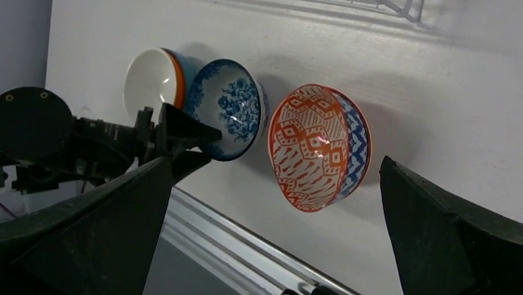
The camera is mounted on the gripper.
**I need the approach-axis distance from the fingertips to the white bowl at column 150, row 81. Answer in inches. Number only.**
12.0

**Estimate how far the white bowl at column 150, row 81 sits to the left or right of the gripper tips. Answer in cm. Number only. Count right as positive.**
-19.7

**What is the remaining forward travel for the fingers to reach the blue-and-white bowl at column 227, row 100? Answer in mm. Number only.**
245

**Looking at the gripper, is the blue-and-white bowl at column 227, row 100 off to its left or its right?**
left

